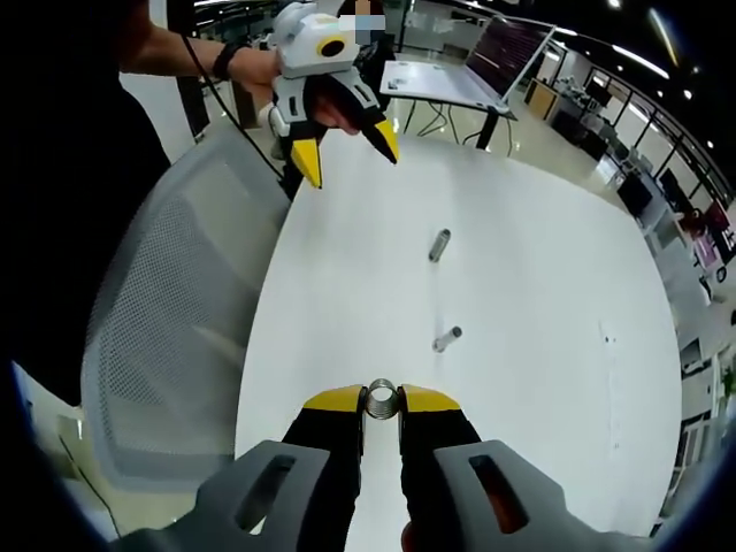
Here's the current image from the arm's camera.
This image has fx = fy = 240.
Which is at a greater distance from the camera, the point at (198,174) or the point at (357,240)? Reply in plain English.
Answer: My answer is the point at (357,240).
What distance separates the point at (485,165) from the point at (286,258)? Reply in plain English.
Answer: Around 47.6 centimetres.
Depth ordering question: the point at (286,258) in front of the point at (514,420) relative to the camera? Yes or no?
Answer: No.
Would you say the point at (485,165) is behind the point at (576,337), depth-wise, from the camera's view? Yes or no?
Answer: Yes.
Tell me the distance from the viewpoint to the point at (228,255). Reply in plain English.
Answer: I'd say 28.1 centimetres.
Tell me the distance between the point at (514,420) and the point at (576,337). Reply in plain English.
Answer: The distance is about 18.5 centimetres.
Now find how far the point at (198,174) is from the point at (357,240). Reply in plain English.
Answer: Roughly 23.8 centimetres in a straight line.
